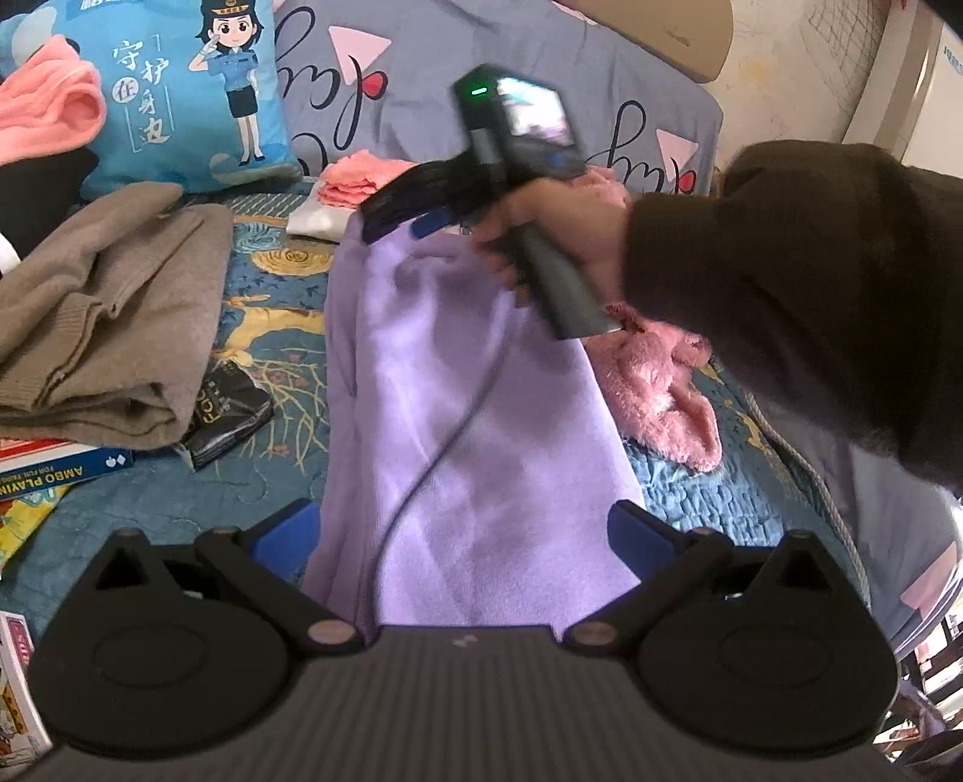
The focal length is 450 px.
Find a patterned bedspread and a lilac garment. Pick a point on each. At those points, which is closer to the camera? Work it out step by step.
Patterned bedspread: pixel (272, 321), depth ≈ 34.2 cm
Lilac garment: pixel (503, 536), depth ≈ 23.2 cm
Comparison: 23.2 < 34.2
Closer to the camera: lilac garment
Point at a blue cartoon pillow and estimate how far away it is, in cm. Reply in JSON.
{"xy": [195, 118], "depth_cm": 39.8}
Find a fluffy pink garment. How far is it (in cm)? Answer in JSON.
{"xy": [643, 365], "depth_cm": 40.0}
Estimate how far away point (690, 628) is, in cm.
5.7
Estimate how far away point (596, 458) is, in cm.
27.0
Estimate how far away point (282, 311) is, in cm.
35.2
